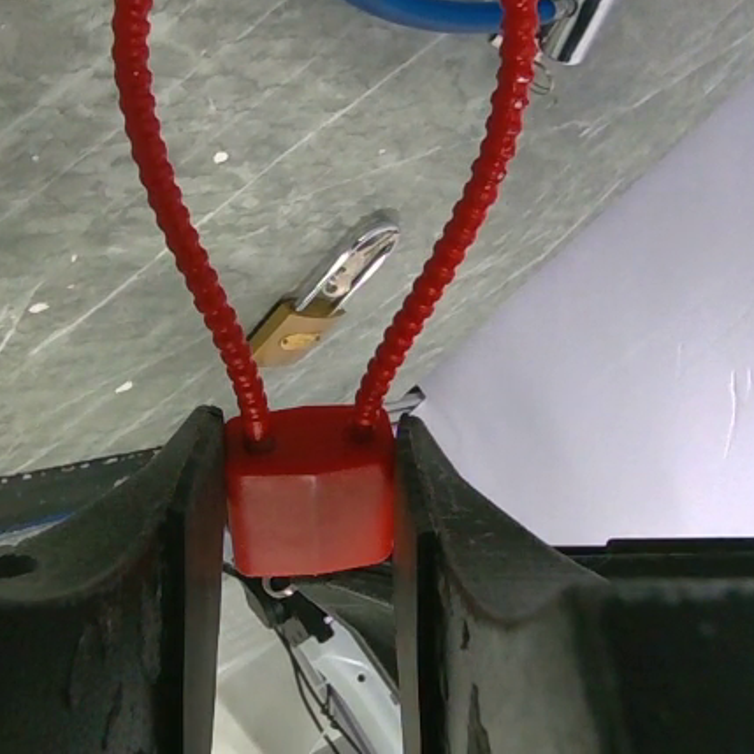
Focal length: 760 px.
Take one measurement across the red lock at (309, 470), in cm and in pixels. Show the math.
Actual span ≈ 3.5 cm
Edges: (308, 406), (313, 573)
Apparent span = sqrt((313 - 308)^2 + (573 - 406)^2) = 167 px
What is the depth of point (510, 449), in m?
0.80
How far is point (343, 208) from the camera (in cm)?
39.2
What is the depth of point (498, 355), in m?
0.81
